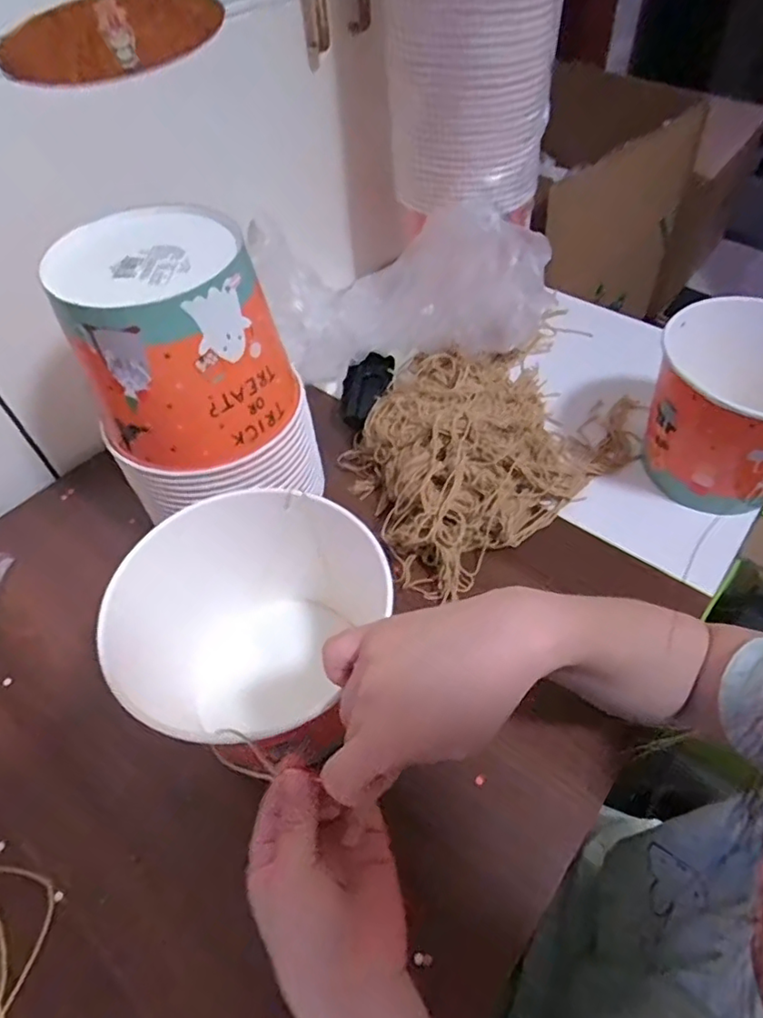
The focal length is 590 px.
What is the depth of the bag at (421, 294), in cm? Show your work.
Endpoints: (270, 309), (553, 298)
Real size ≈ 29.3 cm
Apparent size = √((553 − 270)² + (309 − 298)²) = 283 px
Distance from the camera = focal length × real size ÷ apparent size = 590 × 29.3 ÷ 283 = 61.1 cm
